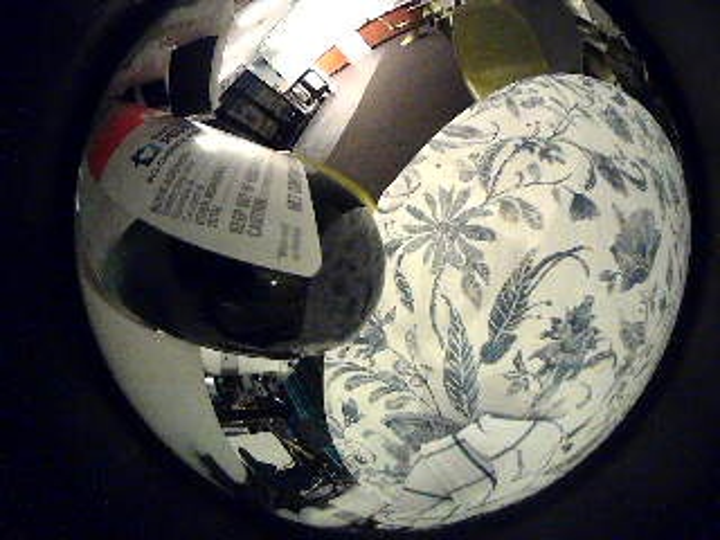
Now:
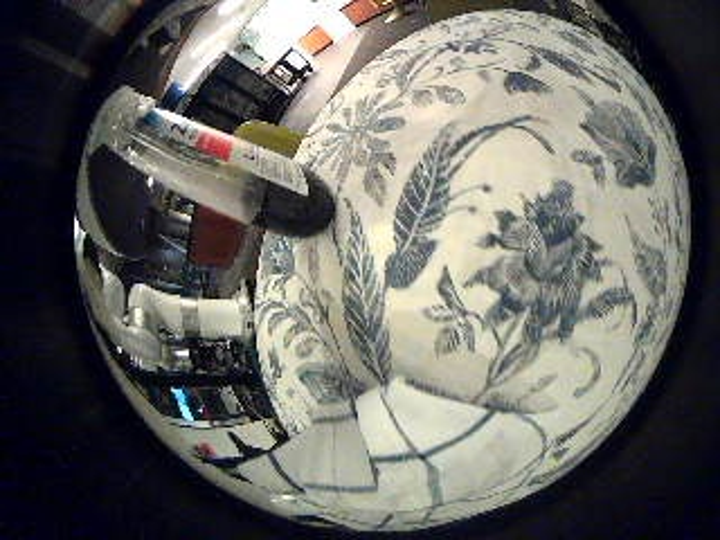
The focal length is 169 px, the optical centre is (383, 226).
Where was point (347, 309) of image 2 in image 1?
[447, 377]
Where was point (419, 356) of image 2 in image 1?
[496, 399]
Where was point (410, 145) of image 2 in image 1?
[500, 260]
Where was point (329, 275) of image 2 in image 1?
[430, 354]
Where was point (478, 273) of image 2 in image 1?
[536, 352]
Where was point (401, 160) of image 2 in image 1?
[493, 273]
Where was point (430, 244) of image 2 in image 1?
[512, 337]
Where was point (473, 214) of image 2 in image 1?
[538, 319]
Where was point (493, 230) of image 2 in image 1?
[548, 328]
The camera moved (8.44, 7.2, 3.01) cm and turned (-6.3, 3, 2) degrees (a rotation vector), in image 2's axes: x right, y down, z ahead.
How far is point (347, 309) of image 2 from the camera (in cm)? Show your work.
In image 1: (447, 377)
Lens distortion: too large to triangulate
Depth ≈ 10.9 cm
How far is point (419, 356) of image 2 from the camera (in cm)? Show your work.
In image 1: (496, 399)
Lens distortion: too large to triangulate
Depth ≈ 7.9 cm
